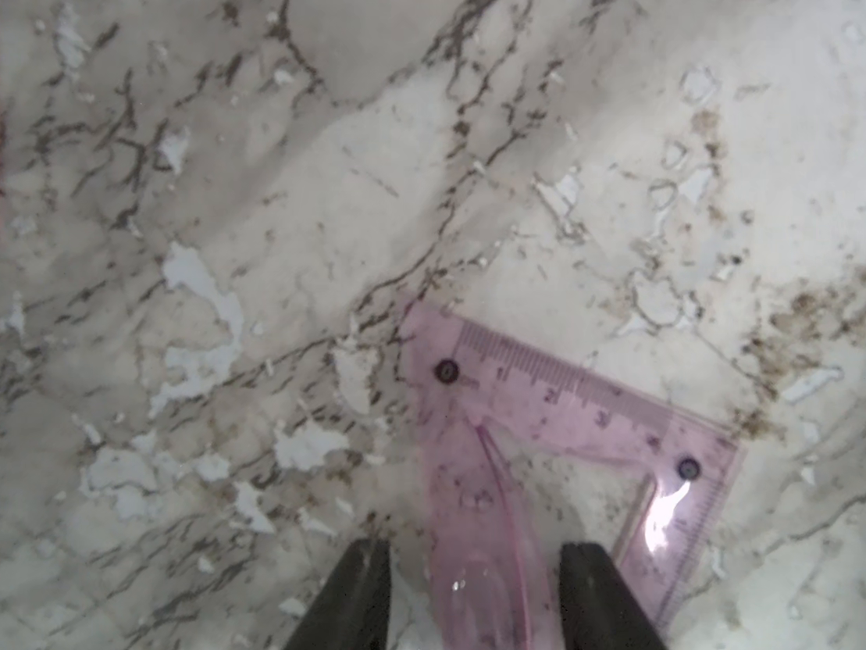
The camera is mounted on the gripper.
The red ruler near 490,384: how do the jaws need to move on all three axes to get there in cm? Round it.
0 right, 3 up, 1 forward
